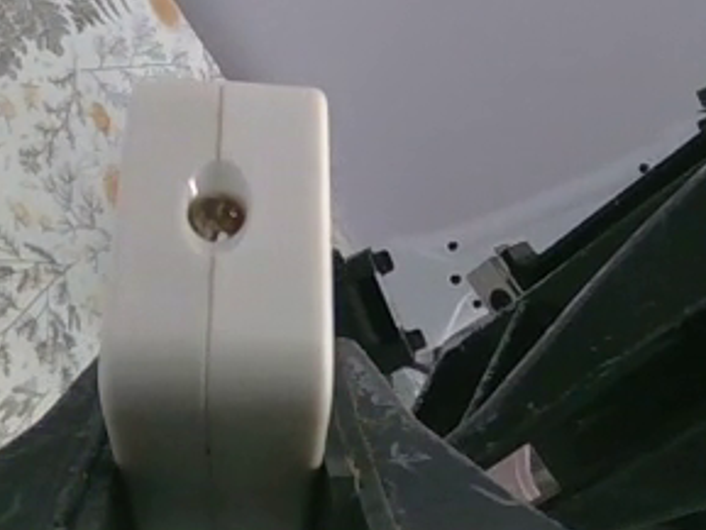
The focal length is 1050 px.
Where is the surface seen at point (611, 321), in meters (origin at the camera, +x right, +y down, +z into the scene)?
(0.045, 0.010, 0.190)

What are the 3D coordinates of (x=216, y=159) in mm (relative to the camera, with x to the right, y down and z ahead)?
(-13, -10, 98)

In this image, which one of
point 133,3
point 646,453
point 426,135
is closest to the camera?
point 646,453

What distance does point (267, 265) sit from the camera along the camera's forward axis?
0.309 feet

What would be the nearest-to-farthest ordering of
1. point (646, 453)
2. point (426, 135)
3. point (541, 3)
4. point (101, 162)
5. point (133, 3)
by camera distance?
point (646, 453) < point (101, 162) < point (133, 3) < point (541, 3) < point (426, 135)

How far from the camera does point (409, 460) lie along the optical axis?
10.0cm

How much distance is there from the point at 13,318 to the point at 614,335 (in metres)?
0.414

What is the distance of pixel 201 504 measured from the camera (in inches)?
4.17

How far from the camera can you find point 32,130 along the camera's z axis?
24.03 inches

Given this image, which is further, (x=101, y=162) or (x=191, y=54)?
(x=191, y=54)

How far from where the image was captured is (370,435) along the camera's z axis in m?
0.107

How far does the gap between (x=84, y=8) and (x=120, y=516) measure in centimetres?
66.2

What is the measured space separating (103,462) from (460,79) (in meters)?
0.804

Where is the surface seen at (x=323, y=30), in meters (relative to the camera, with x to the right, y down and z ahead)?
(-0.026, -0.194, 0.865)

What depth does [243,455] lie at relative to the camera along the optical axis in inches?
3.88

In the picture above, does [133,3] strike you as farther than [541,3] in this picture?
No

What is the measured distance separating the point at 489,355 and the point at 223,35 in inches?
27.28

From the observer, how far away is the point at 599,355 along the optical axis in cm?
18.9

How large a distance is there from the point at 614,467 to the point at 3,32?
0.531 m

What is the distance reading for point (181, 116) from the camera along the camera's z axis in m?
0.100

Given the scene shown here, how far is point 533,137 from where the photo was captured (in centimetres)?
89.7

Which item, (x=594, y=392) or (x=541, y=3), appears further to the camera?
(x=541, y=3)
